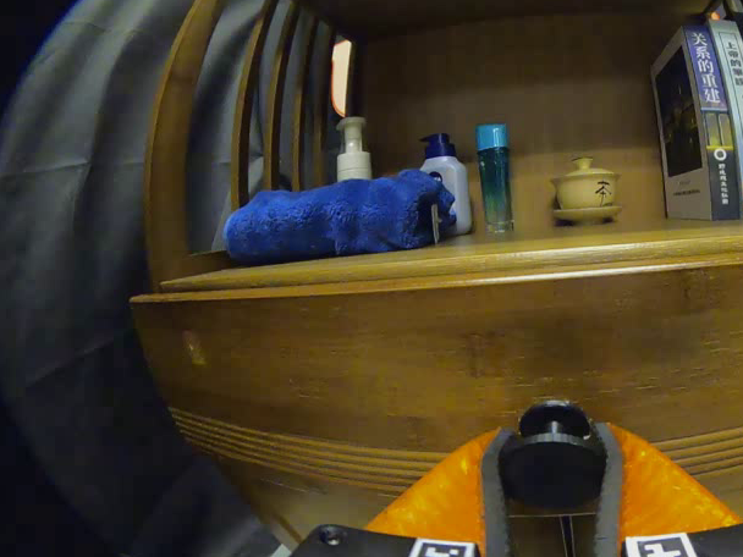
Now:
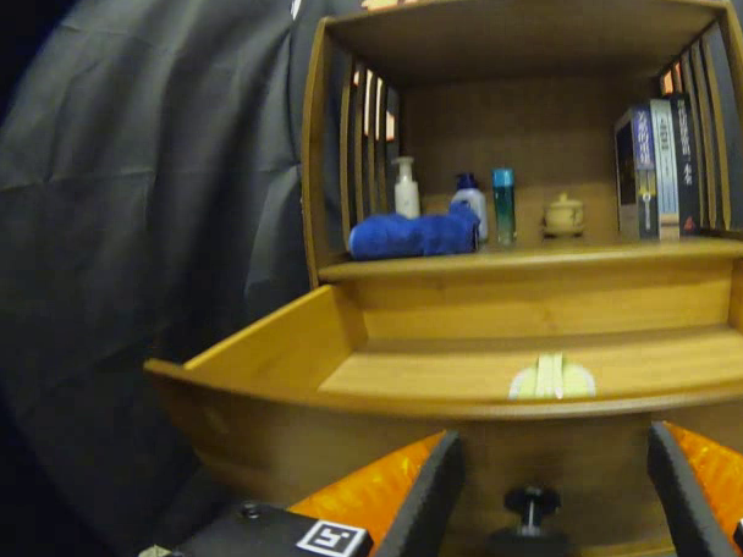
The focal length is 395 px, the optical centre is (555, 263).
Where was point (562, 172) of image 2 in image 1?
[583, 135]
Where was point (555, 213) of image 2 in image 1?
[572, 186]
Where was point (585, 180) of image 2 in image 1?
[617, 144]
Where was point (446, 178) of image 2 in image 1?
[414, 146]
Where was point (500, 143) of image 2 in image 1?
[494, 100]
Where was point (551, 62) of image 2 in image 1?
out of view
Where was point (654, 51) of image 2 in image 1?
out of view
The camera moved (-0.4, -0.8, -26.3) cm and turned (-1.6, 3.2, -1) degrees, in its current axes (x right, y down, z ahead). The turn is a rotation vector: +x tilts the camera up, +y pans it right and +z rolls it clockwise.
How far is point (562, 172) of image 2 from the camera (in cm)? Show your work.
Same point in image 1: (583, 135)
Lens distortion: too large to triangulate
Depth ≈ 78.4 cm
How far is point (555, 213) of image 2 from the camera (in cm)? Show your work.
Same point in image 1: (572, 186)
Lens distortion: too large to triangulate
Depth ≈ 74.5 cm
